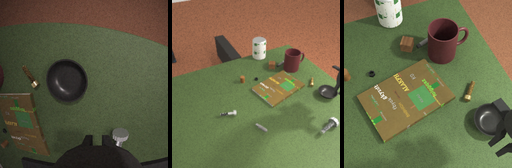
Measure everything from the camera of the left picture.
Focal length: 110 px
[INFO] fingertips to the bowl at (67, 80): left: 62 mm; up: 94 mm; forward: 78 mm
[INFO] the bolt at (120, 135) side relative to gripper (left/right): right
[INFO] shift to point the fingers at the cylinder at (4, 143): left: 359 mm; down: 127 mm
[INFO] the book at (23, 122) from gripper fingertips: 236 mm
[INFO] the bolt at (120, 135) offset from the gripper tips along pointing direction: 85 mm
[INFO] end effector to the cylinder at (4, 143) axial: 157 mm
